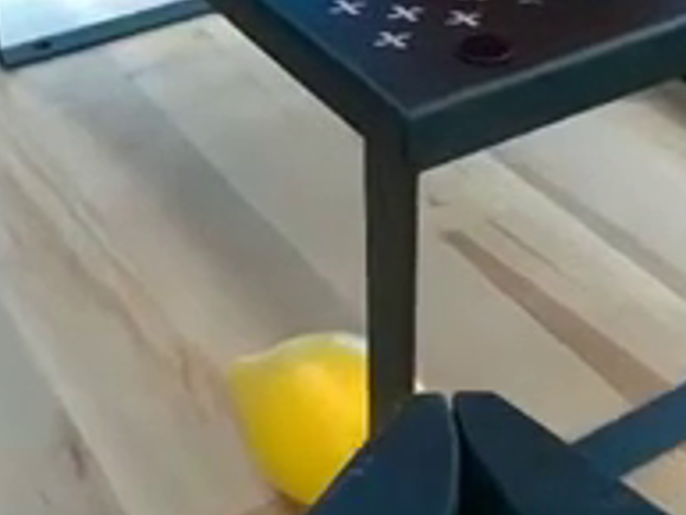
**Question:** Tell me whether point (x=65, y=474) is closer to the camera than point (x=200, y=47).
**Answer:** Yes

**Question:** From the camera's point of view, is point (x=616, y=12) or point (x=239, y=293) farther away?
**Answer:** point (x=239, y=293)

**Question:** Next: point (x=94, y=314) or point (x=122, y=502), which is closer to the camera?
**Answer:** point (x=122, y=502)

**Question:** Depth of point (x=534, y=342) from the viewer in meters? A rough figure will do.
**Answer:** 0.35

